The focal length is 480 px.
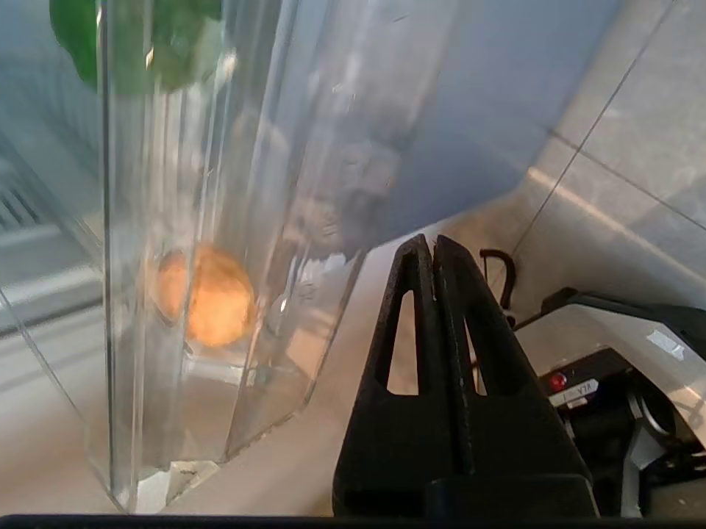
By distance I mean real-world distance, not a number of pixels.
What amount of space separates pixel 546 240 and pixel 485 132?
0.45 meters

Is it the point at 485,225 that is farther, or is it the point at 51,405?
the point at 485,225

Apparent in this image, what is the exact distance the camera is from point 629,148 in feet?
3.01

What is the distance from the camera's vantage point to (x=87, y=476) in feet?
2.44

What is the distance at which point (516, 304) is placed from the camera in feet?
3.90

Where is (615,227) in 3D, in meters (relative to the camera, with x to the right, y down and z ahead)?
(0.558, -0.080, 0.976)

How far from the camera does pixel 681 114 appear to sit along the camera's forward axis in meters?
0.84

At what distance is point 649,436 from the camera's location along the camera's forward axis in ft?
2.81

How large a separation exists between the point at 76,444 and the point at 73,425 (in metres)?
0.05

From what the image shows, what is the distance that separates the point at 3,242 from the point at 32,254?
0.93 inches

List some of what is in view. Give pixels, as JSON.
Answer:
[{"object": "potato", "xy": [209, 294]}]

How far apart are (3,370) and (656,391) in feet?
3.13

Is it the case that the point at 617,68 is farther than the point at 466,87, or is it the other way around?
the point at 617,68

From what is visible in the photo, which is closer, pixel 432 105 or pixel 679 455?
pixel 432 105

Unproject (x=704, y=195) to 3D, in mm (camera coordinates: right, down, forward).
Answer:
(662, -130, 851)

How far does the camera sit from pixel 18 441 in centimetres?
59.6

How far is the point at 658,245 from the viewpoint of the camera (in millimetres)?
929

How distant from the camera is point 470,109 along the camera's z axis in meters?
0.67
